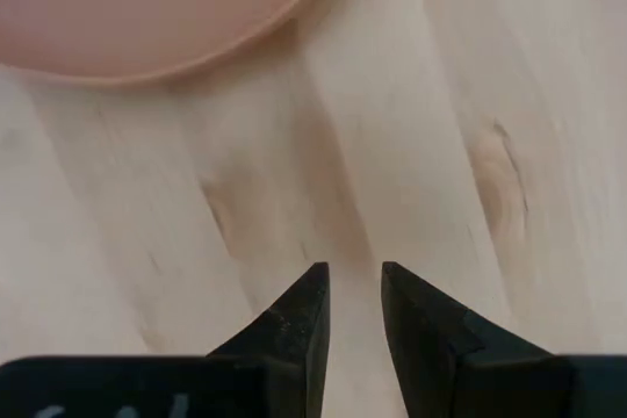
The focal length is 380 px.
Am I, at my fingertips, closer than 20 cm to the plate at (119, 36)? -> Yep.
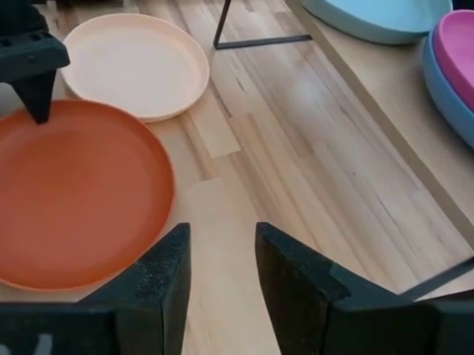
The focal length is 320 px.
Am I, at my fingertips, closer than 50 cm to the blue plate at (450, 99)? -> Yep.
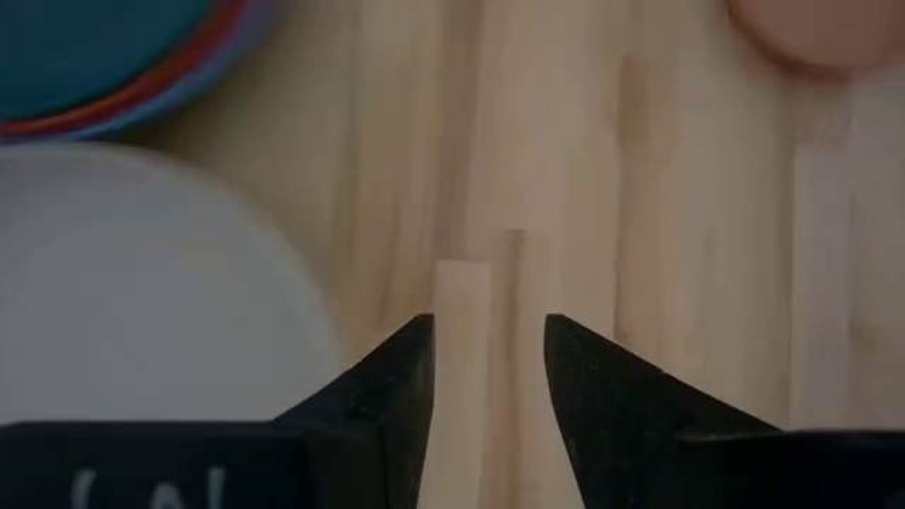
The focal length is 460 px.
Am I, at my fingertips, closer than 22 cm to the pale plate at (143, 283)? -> Nope.
